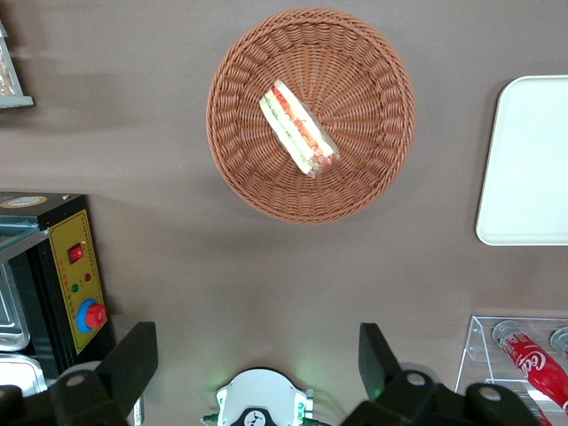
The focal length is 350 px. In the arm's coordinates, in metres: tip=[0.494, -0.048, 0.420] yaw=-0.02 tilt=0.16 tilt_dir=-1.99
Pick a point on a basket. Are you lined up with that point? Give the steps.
Basket: at (340, 67)
Where the gripper would land: (293, 171)
Error right in the image ≈ 0.069 m
Error up in the image ≈ 0.153 m
Image right, in the arm's axes = (cos(yaw), sin(yaw)) = (cos(-0.02), sin(-0.02)) = (1.000, -0.020)
Image up, in the arm's axes = (-sin(yaw), cos(yaw)) = (0.020, 1.000)
Move = error right × image right + error up × image up = 0.069 × (1.000, -0.020) + 0.153 × (0.020, 1.000) = (0.072, 0.152) m
Target = tip + move = (0.494, -0.048) + (0.072, 0.152) = (0.566, 0.104) m
Distance to move = √(0.072² + 0.152²) = 0.168 m
Lined up (within 0.02 m)? 0.168 ≥ 0.02, so no
